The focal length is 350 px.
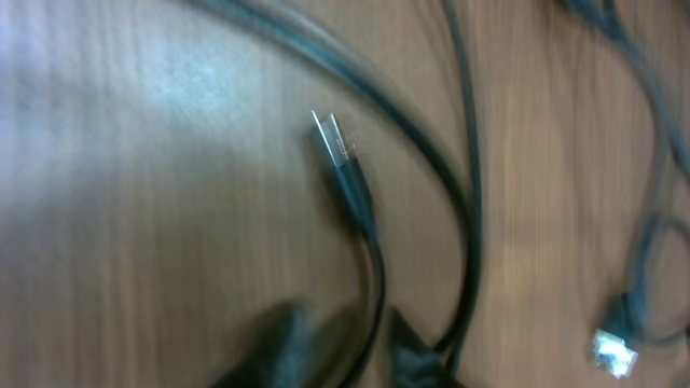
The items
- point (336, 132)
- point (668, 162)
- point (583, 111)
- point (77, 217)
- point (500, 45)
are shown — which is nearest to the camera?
point (77, 217)

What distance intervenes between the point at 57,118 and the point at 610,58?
0.781ft

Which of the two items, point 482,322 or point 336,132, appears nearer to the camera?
point 336,132

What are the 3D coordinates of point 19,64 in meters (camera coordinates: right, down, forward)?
(-0.069, -0.028, 0.073)

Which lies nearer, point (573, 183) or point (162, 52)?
point (162, 52)

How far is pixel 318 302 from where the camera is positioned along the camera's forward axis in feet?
0.352

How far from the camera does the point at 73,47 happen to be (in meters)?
0.077

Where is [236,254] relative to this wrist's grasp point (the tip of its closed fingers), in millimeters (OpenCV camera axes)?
(-29, -18, -1)

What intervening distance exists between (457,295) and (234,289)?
0.282ft

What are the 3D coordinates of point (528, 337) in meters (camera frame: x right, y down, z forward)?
(0.086, 0.067, 0.163)

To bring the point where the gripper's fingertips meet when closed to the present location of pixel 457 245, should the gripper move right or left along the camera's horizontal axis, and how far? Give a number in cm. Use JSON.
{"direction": "right", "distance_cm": 4.4}

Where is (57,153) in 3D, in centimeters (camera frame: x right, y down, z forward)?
(-6.4, -0.9, 7.7)

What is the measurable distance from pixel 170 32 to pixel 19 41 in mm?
29

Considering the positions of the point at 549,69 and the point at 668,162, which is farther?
the point at 668,162

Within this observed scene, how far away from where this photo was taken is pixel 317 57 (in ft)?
0.344

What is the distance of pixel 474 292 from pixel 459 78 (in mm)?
85

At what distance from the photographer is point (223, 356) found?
3.75 inches

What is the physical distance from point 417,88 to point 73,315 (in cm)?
11.8

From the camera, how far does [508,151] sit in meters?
0.150

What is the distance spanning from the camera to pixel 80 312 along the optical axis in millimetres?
80

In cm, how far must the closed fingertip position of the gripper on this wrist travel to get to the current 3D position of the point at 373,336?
2.8

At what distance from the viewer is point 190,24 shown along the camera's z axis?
0.088 metres

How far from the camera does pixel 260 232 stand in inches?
3.84

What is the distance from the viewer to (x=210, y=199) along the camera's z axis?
0.091m

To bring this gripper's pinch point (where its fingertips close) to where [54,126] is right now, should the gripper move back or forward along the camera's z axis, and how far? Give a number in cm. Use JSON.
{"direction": "back", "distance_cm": 1.9}

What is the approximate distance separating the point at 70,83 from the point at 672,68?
0.312 meters

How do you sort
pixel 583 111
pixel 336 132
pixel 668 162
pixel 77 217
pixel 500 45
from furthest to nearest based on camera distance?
1. pixel 668 162
2. pixel 583 111
3. pixel 500 45
4. pixel 336 132
5. pixel 77 217
